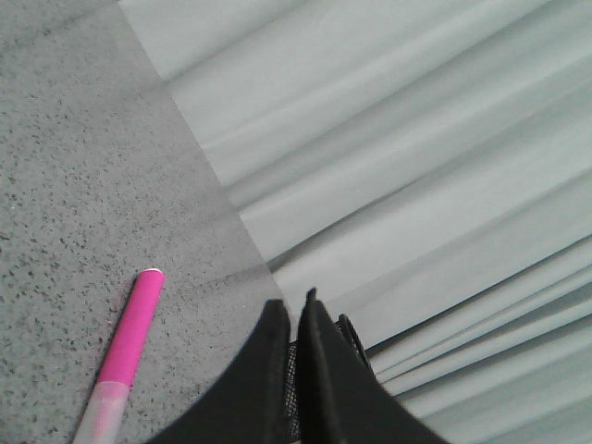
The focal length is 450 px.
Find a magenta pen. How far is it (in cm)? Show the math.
Location: (130, 343)
Opposite edges: (106, 353), (138, 364)
Size in pixels = √((138 − 106)² + (364 − 353)²) = 34 px
Physical size ≈ 1.6 cm
Distance = focal length × physical size / size in pixels = 450 × 1.6 / 34 = 21.2 cm
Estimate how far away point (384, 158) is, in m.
0.62
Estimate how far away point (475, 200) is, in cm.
66.6
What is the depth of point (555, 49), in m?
0.61
